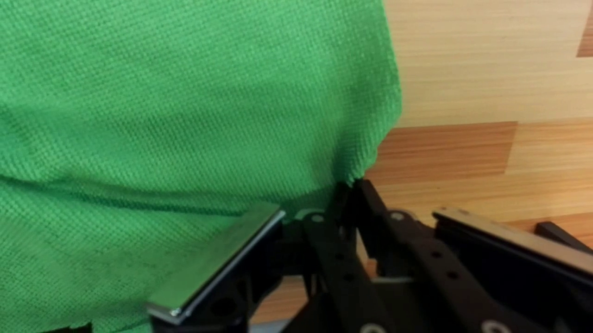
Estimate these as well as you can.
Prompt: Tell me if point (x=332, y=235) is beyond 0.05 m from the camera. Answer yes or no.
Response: Yes

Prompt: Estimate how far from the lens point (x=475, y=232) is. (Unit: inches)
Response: I'd estimate 4.6 in.

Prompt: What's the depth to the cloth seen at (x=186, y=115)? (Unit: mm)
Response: It's roughly 137 mm from the lens.

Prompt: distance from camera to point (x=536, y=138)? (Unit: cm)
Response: Roughly 18.2 cm.

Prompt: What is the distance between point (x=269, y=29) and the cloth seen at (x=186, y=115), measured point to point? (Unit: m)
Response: My estimate is 0.048 m.

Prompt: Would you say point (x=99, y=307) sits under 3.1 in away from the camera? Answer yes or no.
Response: No

